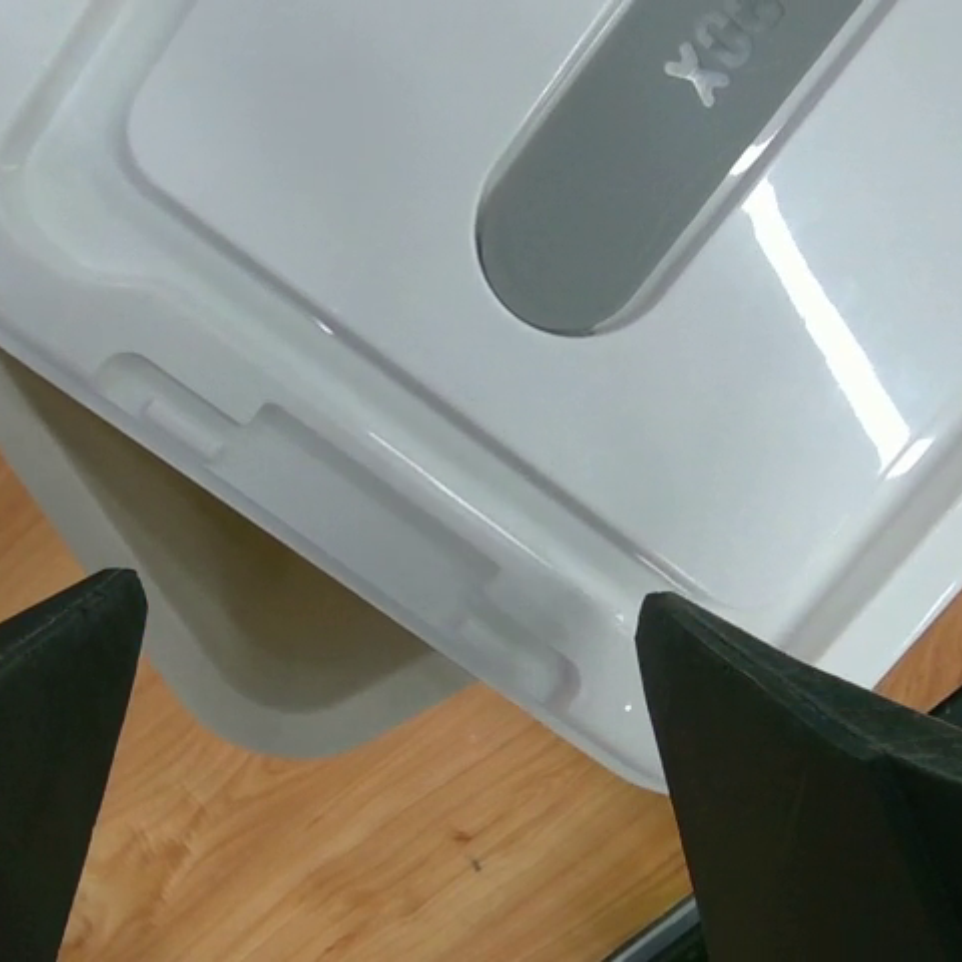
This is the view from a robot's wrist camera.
Prompt: whats the distance gripper tips -> the bin lid
1. 16 mm 2. 68 mm 3. 141 mm 4. 33 mm
Response: 2.

